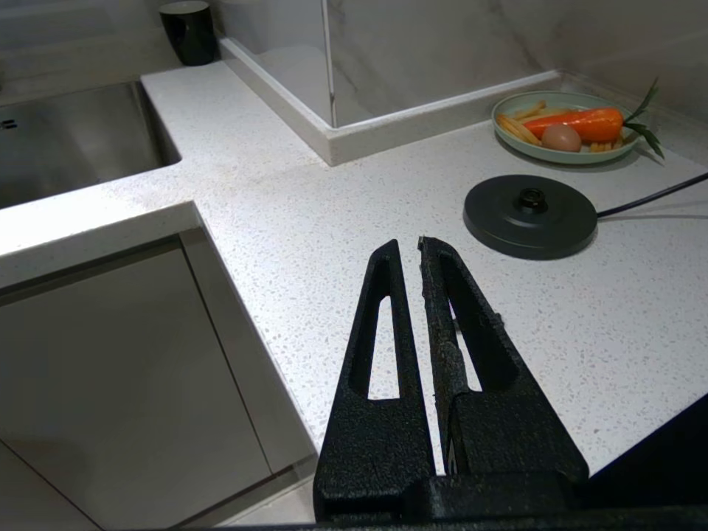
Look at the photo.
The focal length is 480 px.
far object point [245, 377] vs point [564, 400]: point [245, 377]
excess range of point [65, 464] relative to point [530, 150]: 16.6 centimetres
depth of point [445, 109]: 65.6 centimetres
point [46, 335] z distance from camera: 61.2 centimetres
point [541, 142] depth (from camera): 59.8 centimetres
